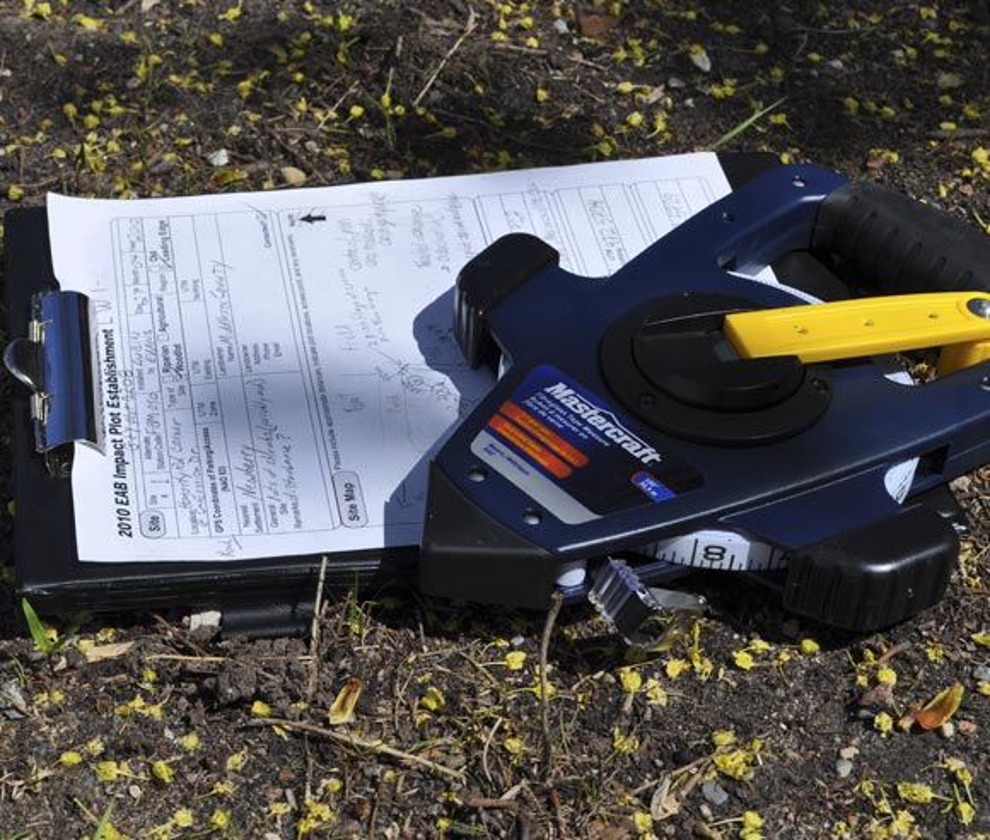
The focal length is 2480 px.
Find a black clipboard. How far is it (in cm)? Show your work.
Location: (203, 584)
Endpoints: (19, 536), (832, 291)
Span in pixels = sqrt((832 - 19)^2 + (536 - 291)^2) = 849 px
True span: about 30.5 cm
Depth = focal length * true span / span in pixels = 2480 * 30.5 / 849 = 89.1 cm
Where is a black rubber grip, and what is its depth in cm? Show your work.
Location: (874, 571)
Endpoints: (784, 601), (958, 543)
Span in pixels = sqrt((958 - 784)^2 + (601 - 543)^2) = 183 px
True span: about 6.4 cm
Depth = focal length * true span / span in pixels = 2480 * 6.4 / 183 = 86.7 cm
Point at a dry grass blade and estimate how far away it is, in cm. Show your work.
Location: (357, 743)
Endpoints: (248, 721), (463, 774)
Span in pixels = sqrt((463 - 248)^2 + (774 - 721)^2) = 221 px
True span: about 7.6 cm
Depth = focal length * true span / span in pixels = 2480 * 7.6 / 221 = 85.3 cm
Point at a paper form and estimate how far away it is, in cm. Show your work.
Location: (309, 344)
Endpoints: (74, 466), (709, 154)
Span in pixels = sqrt((709 - 74)^2 + (466 - 154)^2) = 708 px
True span: about 28.2 cm
Depth = focal length * true span / span in pixels = 2480 * 28.2 / 708 = 98.8 cm
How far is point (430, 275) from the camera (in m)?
1.022
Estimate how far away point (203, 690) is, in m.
0.870
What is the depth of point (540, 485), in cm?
86.8
